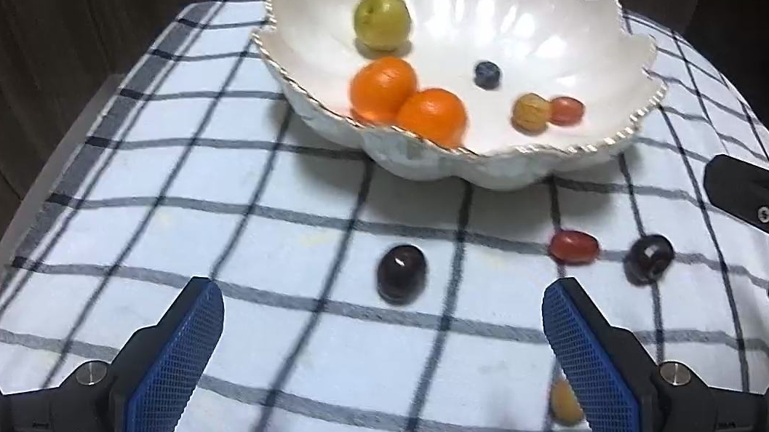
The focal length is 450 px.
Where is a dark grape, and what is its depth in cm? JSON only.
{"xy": [401, 272], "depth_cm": 20.8}
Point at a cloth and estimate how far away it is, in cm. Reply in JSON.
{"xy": [316, 394], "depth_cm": 18.0}
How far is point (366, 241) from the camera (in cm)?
24.3
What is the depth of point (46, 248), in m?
0.220
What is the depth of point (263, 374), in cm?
18.5
